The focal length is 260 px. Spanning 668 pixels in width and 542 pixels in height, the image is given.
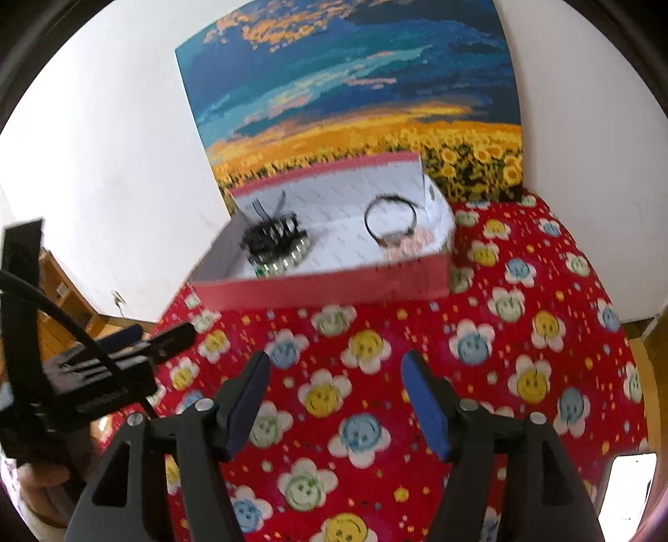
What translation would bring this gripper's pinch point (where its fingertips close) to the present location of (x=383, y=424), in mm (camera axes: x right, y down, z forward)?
(32, 57, 26)

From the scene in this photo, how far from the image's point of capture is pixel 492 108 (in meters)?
0.224

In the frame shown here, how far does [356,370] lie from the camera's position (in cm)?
19.3

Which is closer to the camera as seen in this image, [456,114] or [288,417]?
[288,417]

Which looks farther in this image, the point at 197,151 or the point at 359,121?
the point at 197,151

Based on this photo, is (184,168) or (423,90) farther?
(184,168)

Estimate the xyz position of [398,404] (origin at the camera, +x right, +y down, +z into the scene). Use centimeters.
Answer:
(4.5, 8.1, 16.4)

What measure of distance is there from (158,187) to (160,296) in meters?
0.525

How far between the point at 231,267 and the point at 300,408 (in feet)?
0.777

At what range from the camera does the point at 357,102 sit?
271mm

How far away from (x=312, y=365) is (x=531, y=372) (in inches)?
7.01

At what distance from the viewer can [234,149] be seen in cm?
34.7

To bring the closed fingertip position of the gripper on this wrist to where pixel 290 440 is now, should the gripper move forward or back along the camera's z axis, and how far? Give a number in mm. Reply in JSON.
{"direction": "forward", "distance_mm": 32}

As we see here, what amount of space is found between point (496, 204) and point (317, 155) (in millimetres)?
268

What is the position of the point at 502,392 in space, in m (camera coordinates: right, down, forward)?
(0.120, 0.075, 0.143)

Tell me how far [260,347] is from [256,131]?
0.312 meters

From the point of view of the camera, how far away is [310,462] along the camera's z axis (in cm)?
14.5

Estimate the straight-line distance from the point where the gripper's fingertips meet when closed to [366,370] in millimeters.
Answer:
71

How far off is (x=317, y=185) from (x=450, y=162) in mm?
187

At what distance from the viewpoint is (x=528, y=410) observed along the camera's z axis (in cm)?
12.5

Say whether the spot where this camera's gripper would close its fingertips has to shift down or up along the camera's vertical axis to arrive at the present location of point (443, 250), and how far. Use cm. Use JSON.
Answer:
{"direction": "up", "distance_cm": 6.6}

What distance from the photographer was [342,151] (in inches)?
12.69

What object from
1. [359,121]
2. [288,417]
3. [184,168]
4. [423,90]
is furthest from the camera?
[184,168]

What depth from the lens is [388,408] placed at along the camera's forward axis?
163 mm

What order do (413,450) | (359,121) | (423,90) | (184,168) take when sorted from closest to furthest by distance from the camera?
1. (413,450)
2. (423,90)
3. (359,121)
4. (184,168)

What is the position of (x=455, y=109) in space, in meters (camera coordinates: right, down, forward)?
(0.155, -0.231, 0.242)

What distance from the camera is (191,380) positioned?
0.733 ft
